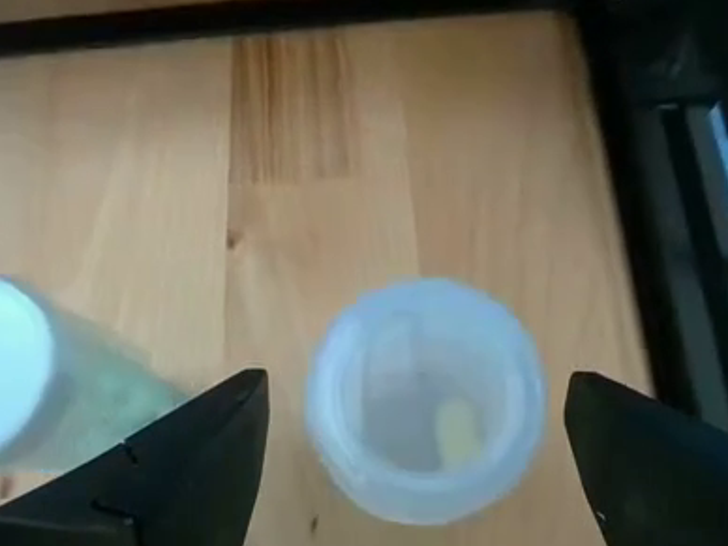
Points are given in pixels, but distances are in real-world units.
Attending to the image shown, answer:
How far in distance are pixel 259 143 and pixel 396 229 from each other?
0.044 meters

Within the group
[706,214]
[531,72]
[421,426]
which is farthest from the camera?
[531,72]

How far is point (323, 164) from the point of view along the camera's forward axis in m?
0.160

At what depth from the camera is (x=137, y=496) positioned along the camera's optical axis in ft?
0.206

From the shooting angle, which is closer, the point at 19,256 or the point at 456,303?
the point at 456,303

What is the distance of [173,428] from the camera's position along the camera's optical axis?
0.080 meters

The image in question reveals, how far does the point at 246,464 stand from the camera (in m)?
0.094

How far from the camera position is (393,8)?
0.174m

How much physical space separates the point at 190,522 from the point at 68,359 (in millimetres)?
29

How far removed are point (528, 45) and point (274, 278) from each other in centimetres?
9.6

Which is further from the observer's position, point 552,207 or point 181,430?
point 552,207

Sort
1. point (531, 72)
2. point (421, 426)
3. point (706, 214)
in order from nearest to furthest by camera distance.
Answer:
point (421, 426) → point (706, 214) → point (531, 72)

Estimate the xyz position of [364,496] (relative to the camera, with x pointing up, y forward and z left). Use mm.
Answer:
(-28, 76, 0)

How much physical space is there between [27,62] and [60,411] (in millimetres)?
134

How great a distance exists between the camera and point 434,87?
0.548ft

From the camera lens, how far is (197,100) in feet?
0.552

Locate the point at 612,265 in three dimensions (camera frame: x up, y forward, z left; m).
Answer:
(0.002, 0.147, -0.060)

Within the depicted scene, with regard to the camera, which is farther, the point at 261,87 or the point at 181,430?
the point at 261,87

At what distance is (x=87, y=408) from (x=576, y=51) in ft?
0.497

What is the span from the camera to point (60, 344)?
82 millimetres

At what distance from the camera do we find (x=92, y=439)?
0.312 ft

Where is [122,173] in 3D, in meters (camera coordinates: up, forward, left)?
(0.026, 0.161, 0.064)

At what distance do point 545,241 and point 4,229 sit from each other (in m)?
0.137
